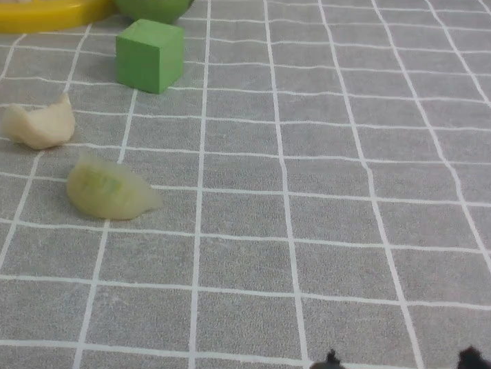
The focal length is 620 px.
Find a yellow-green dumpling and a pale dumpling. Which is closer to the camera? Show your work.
Yellow-green dumpling: pixel (109, 191), depth ≈ 33.2 cm
Pale dumpling: pixel (40, 122), depth ≈ 37.2 cm
Depths: 33.2 < 37.2
Closer to the camera: yellow-green dumpling
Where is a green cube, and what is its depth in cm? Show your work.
Position in the image: (149, 54)
Endpoints: (116, 55), (183, 57)
Apparent size = √((183 - 116)² + (57 - 55)²) = 67 px
Real size ≈ 4.9 cm
Depth = focal length · real size / apparent size = 620 · 4.9 / 67 = 45.3 cm
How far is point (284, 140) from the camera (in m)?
0.403
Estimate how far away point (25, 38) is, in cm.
50.7
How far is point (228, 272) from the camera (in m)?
0.313
